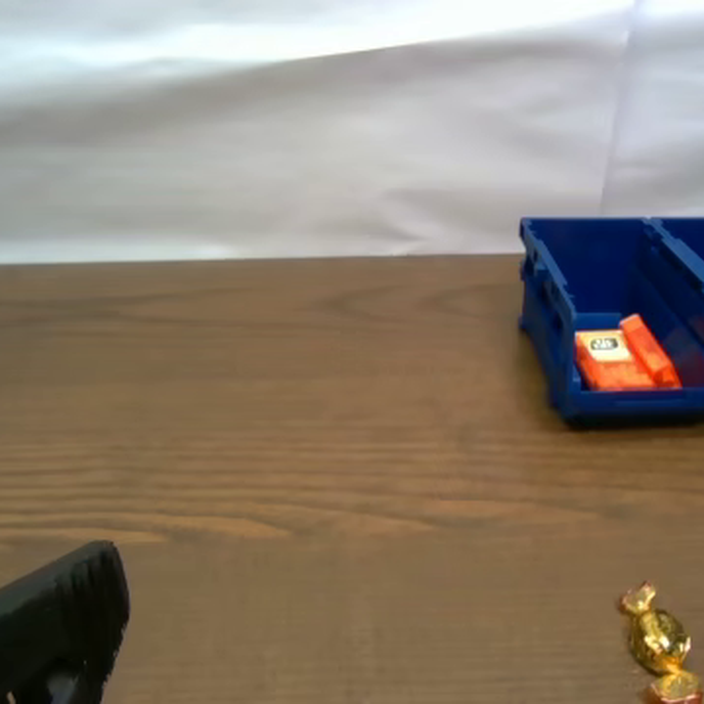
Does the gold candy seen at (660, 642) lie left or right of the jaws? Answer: right
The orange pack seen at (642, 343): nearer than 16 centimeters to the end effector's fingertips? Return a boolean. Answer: false
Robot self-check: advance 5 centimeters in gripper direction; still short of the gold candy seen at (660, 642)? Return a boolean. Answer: true
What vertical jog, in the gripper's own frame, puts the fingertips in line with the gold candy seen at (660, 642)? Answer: 14.7 centimeters down
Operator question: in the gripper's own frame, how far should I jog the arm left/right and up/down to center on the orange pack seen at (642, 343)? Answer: 12.3 centimeters right, then 10.0 centimeters down
